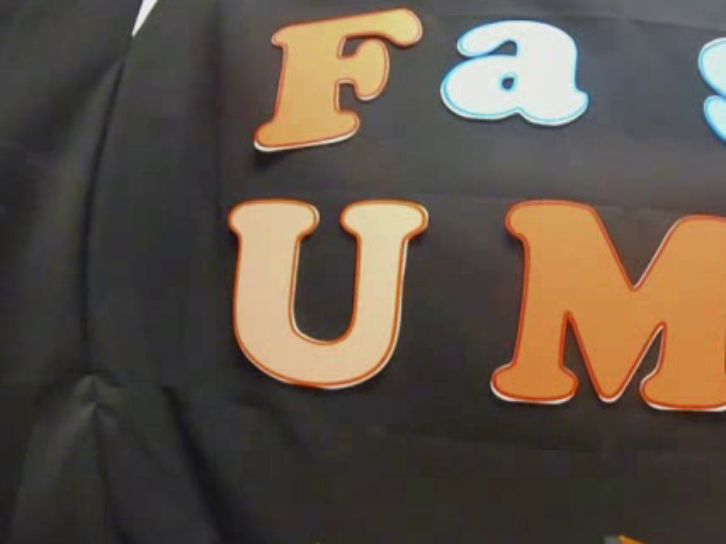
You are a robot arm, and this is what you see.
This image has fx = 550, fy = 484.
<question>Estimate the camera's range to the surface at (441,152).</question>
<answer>Approx. 739mm</answer>
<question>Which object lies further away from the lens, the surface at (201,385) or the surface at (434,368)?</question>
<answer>The surface at (201,385)</answer>
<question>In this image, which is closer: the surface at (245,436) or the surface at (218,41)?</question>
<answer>The surface at (245,436)</answer>
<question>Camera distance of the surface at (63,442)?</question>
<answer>Approx. 697mm</answer>
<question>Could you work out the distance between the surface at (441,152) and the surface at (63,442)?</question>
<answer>Approx. 740mm</answer>
